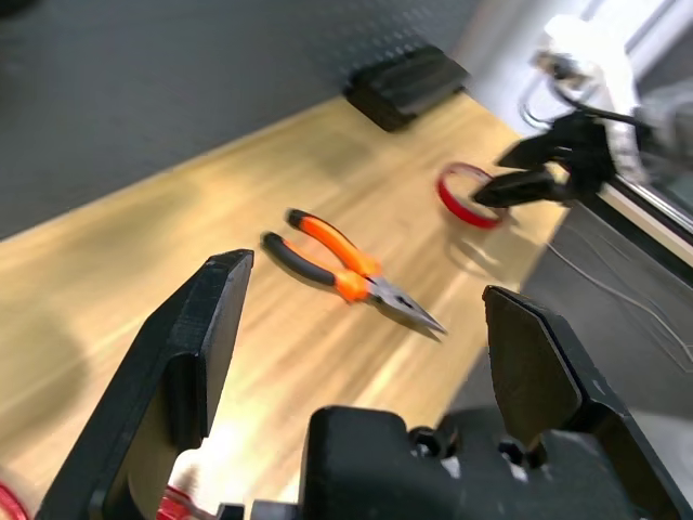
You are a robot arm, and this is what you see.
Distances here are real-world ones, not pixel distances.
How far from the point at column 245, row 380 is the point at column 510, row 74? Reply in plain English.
Straight-line distance, the point at column 510, row 74 to the point at column 245, row 380: 83.3 centimeters.
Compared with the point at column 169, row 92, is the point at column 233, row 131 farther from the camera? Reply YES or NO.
YES
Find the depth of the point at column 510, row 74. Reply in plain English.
Relative to the camera, the point at column 510, row 74 sits at a depth of 85.1 centimeters.
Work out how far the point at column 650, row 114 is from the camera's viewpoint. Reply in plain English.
The depth of the point at column 650, row 114 is 33.1 centimeters.
